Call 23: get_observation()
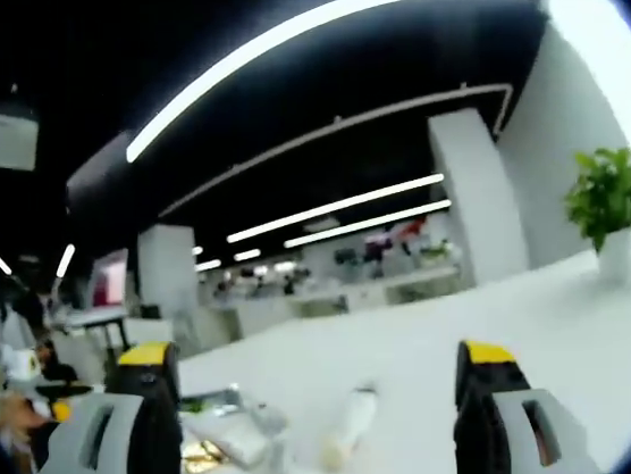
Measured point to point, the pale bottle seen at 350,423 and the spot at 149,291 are 4.9 metres apart.
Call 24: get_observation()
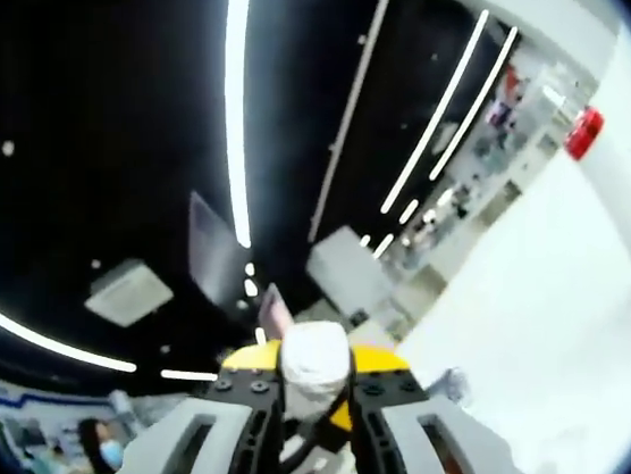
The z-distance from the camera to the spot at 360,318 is 4.4 metres.
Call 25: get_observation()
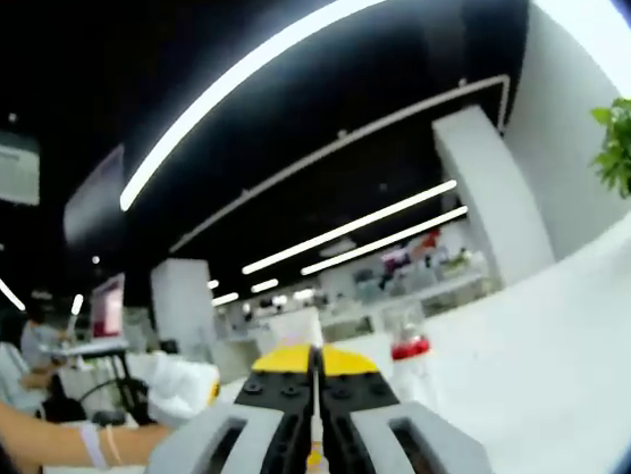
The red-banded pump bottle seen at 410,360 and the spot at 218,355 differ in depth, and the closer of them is the red-banded pump bottle seen at 410,360.
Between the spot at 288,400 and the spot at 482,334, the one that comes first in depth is the spot at 288,400.
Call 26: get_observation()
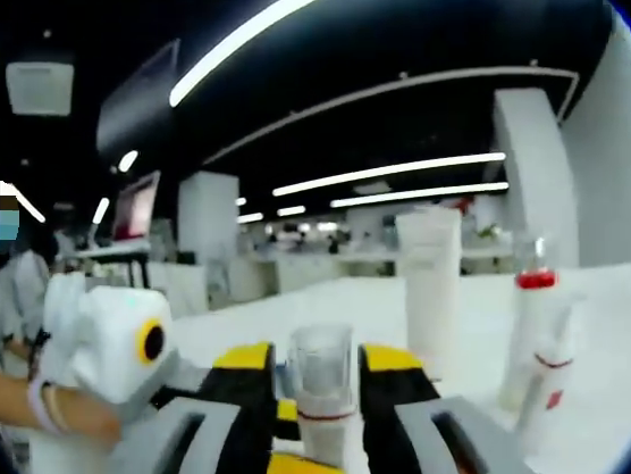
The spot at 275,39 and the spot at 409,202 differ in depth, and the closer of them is the spot at 275,39.
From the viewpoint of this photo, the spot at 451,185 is 4.2 metres away.
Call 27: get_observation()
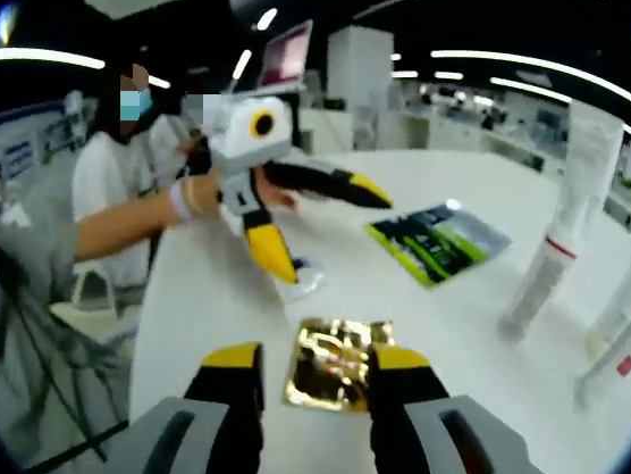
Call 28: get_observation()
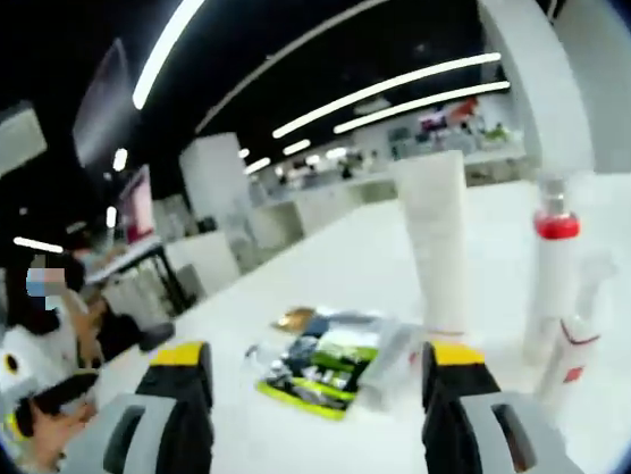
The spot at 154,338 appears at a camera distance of 0.4 metres.
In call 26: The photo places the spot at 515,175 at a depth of 1.9 metres.
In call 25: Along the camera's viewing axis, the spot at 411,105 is 2.3 metres out.
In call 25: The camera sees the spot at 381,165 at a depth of 3.4 metres.
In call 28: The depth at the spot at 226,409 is 0.2 metres.
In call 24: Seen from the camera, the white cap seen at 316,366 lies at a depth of 0.1 metres.
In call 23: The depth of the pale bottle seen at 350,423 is 0.2 metres.
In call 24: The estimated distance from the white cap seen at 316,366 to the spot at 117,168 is 2.3 metres.
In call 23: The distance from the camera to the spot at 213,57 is 1.5 metres.
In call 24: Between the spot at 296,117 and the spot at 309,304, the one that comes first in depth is the spot at 296,117.
